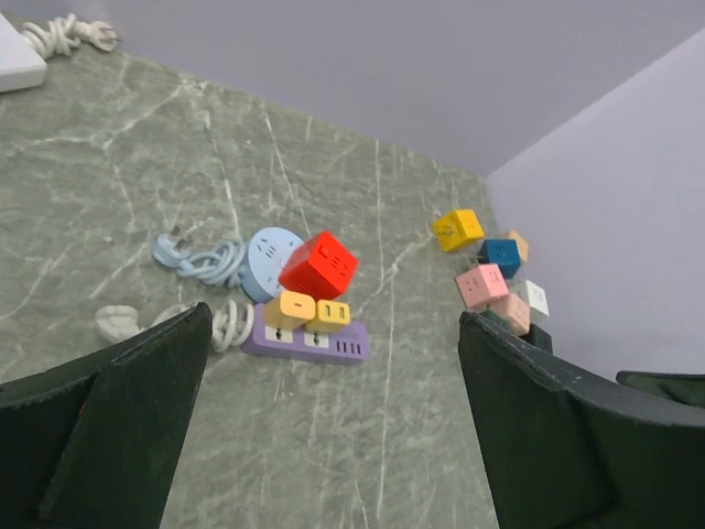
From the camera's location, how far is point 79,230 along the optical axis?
0.43 meters

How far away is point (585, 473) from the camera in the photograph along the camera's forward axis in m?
0.07

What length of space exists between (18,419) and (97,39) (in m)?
0.60

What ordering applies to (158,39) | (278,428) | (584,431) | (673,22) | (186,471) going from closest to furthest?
(584,431), (186,471), (278,428), (158,39), (673,22)

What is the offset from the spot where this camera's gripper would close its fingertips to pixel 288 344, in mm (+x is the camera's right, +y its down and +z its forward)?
(-64, 68, 333)

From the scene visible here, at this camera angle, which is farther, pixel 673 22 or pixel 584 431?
pixel 673 22

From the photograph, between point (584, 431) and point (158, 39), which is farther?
point (158, 39)

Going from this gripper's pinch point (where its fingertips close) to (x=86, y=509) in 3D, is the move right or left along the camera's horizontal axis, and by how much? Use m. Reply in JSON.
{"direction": "left", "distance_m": 0.045}

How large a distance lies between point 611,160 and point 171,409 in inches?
36.68

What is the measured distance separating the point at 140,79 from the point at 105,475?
0.58m

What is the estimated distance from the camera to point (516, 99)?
31.67 inches

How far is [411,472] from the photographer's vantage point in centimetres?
55.0

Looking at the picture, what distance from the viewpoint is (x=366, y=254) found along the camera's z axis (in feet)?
2.20

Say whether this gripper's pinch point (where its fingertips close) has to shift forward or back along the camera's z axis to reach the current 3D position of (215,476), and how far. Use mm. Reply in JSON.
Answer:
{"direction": "forward", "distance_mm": 261}

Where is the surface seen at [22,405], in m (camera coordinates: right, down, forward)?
(-0.051, 0.021, 0.066)

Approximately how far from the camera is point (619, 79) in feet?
2.66

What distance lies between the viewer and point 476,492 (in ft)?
1.98

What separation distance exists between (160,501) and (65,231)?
15.57 inches

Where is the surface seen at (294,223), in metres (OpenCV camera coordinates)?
(-0.079, -0.062, 0.607)

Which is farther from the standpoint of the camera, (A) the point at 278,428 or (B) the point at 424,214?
(B) the point at 424,214

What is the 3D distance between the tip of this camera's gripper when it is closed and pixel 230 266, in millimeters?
336

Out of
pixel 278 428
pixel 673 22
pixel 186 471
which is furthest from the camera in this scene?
pixel 673 22

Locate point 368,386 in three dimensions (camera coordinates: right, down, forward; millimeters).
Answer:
(23, 156, 565)

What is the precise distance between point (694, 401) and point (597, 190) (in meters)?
0.56

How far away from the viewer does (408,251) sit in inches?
28.92

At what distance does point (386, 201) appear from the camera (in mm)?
756

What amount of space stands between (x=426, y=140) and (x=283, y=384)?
581 mm
